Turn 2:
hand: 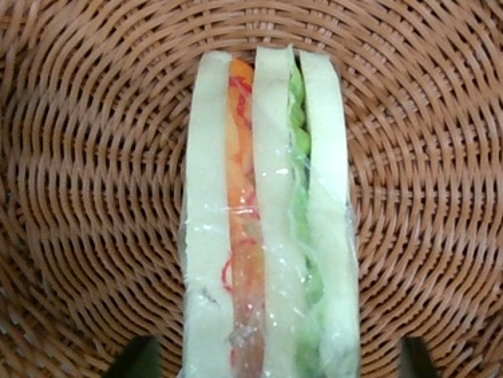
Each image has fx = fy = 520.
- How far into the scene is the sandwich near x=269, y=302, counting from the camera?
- 13.4 centimeters.
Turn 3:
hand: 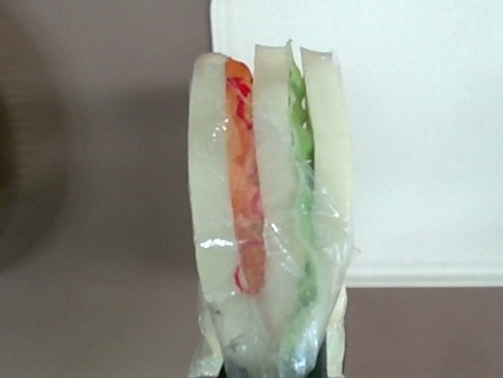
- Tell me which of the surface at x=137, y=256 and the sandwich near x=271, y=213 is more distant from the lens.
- The surface at x=137, y=256.
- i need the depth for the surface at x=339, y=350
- 15.0 centimeters.
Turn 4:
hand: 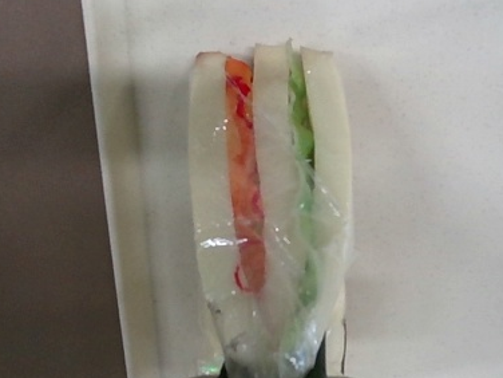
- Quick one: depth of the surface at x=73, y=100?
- 20.6 centimeters.
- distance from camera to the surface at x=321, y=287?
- 13.7 centimeters.
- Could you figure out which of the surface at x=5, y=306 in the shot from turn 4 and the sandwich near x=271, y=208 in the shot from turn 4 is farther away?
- The surface at x=5, y=306 in the shot from turn 4.
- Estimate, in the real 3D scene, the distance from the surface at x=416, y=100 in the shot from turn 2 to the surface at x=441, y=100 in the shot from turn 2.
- 1.0 centimeters.
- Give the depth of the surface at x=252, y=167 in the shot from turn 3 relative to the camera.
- 15.7 centimeters.
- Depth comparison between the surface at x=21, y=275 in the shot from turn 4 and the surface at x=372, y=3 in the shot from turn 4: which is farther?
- The surface at x=21, y=275 in the shot from turn 4.
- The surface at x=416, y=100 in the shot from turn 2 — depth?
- 19.2 centimeters.
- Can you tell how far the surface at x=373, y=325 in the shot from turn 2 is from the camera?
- 21.9 centimeters.
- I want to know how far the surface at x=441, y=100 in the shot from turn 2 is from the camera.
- 19.1 centimeters.
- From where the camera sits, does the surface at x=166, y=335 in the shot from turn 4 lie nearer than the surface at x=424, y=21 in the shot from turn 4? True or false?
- False.
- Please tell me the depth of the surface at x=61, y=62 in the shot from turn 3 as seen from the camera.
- 42.5 centimeters.
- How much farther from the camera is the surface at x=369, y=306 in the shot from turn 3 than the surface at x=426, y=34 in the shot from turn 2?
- 28.9 centimeters.
